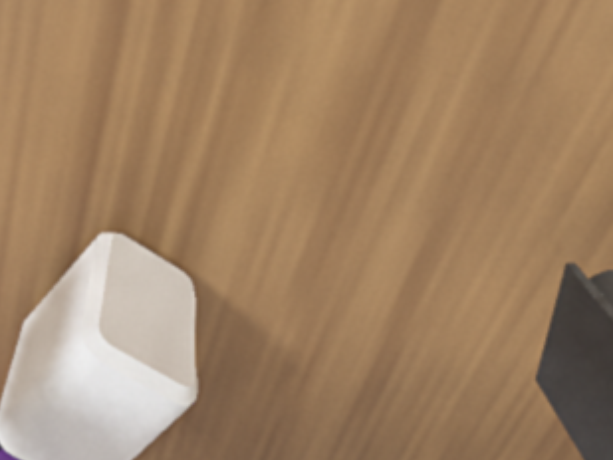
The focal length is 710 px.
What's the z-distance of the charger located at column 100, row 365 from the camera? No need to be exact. 0.12 meters
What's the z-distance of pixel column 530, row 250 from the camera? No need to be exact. 0.16 meters
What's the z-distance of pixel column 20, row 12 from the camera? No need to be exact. 0.12 meters
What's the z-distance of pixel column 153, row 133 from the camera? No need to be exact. 0.13 meters
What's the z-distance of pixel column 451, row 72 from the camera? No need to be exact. 0.13 meters
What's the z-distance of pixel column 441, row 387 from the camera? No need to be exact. 0.18 meters
